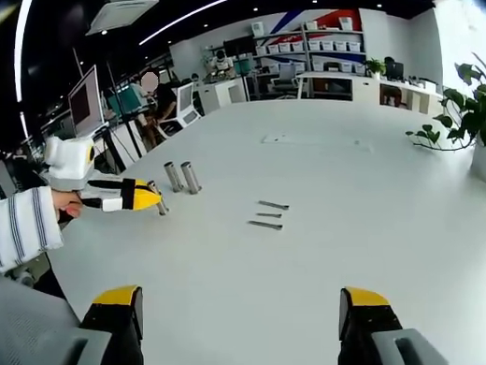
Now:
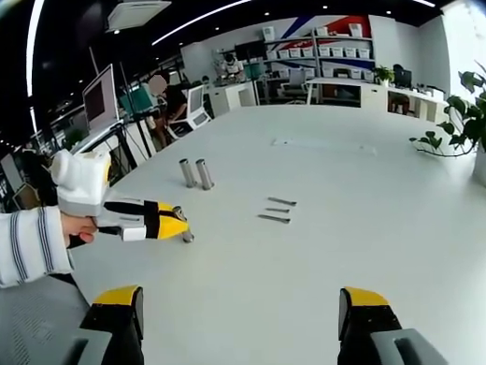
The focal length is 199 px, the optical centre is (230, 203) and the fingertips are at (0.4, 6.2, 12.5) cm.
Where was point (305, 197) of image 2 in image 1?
[298, 196]
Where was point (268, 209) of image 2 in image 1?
[260, 215]
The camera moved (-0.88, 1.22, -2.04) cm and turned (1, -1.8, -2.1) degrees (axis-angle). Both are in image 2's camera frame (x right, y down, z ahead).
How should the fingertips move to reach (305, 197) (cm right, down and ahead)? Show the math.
Match in image 1: (298, 196)
Lens distortion: small
Without the rotation = (298, 196) rotated by (-1, 1.8, 2.1) degrees = (305, 202)
Disparity in y = 202 - 197 = 5 px, too small to triangulate
Estimated depth ≈ 33.0 cm
Right of the camera ≈ 13.0 cm
Down from the camera ≈ -1.1 cm
From the fingertips = (right, down, depth) - fingertips = (13.0, -1.1, 33.0) - (0.4, 6.2, 12.5) = (12.6, -7.3, 20.5) cm
Between the fingers? no
